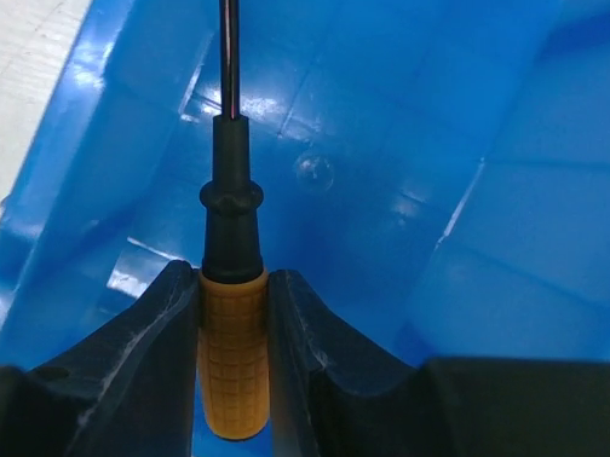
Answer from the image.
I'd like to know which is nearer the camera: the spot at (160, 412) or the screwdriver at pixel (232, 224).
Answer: That's the spot at (160, 412).
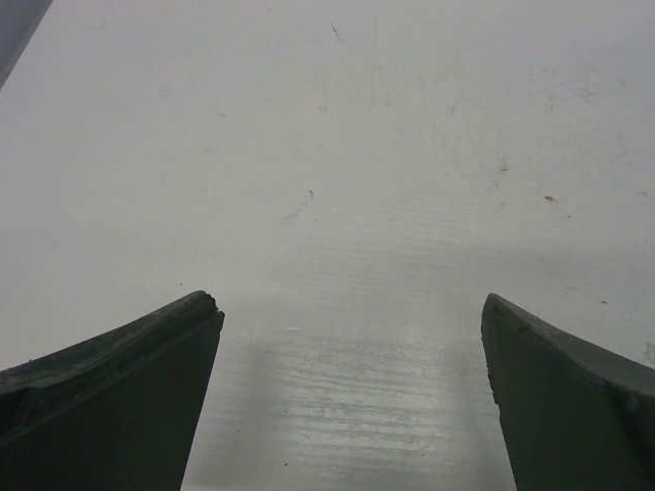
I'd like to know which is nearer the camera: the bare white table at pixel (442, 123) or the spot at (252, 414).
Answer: That's the spot at (252, 414).
